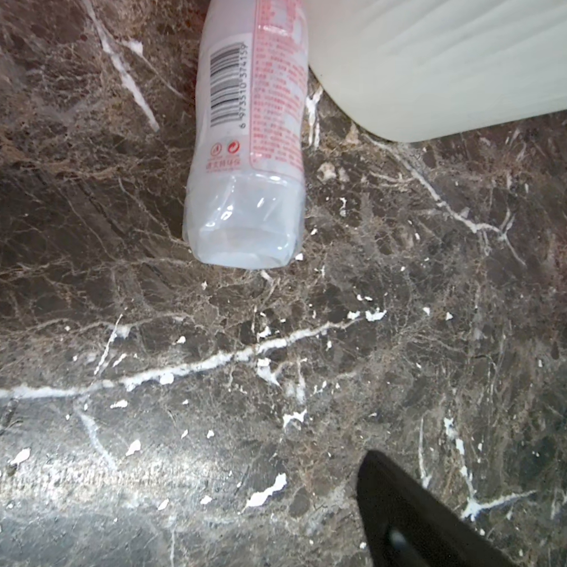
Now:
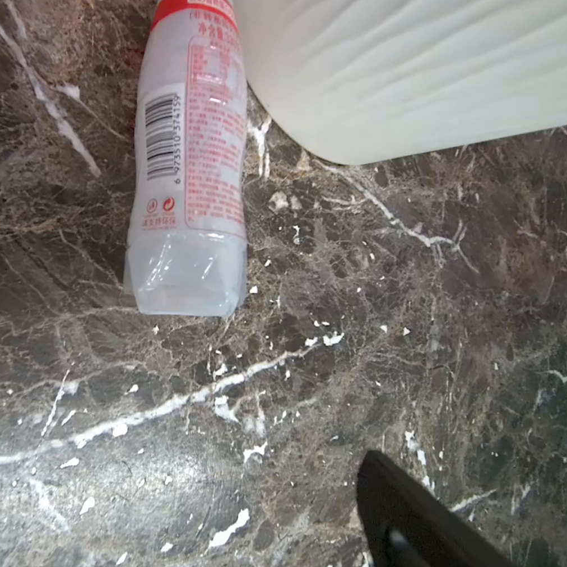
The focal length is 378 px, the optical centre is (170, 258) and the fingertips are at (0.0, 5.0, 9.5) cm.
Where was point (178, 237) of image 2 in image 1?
[243, 179]
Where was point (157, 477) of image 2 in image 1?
[199, 429]
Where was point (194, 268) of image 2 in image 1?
[257, 209]
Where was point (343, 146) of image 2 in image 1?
[398, 115]
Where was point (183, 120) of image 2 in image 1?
[250, 68]
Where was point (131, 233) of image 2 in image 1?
[193, 178]
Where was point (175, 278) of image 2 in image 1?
[237, 219]
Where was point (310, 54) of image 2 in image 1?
[372, 16]
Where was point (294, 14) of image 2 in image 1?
out of view
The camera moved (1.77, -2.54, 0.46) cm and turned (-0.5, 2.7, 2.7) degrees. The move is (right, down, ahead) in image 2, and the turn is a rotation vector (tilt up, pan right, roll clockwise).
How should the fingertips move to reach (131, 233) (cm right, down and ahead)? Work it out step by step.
Match in image 1: (193, 178)
Lens distortion: small
With the camera's turn undone = (193, 178) rotated by (0.5, -2.7, -2.7) degrees = (171, 174)
Disparity in y = 174 - 233 = -59 px
Pixels from centre = 174 - 258 = -84 px
Depth = (focal length * move down - pixels from centre * move ahead) / disparity = (378 * (-2.54) - (-84) * 0.46) / (-59) = (-960.12 - (-38.64)) / (-59) = -921.48 / (-59) = 15.6 cm
Right of the camera = (x - centre x) * depth / focal length = (131 - 170) * 15.6 / 378 = -1.6 cm
Down from the camera = (y - centre y) * depth / focal length = (233 - 258) * 15.6 / 378 = -1.0 cm
Offset = (right, down, depth) - fingertips = (-1.6, -1.0, 15.6) - (0.0, 5.0, 9.5) = (-1.6, -6.0, 6.1) cm
Is that point where the fingertips would close? no
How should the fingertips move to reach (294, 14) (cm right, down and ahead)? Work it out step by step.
Match in image 1: out of view, so can't triangulate
Estimated depth: about 19.2 cm
Right of the camera: about 6.4 cm
Down from the camera: about -11.6 cm
Offset = (right, down, depth) - fingertips = (6.4, -11.6, 19.2) - (0.0, 5.0, 9.5) = (6.4, -16.6, 9.7) cm
Is that point where the fingertips would close? no
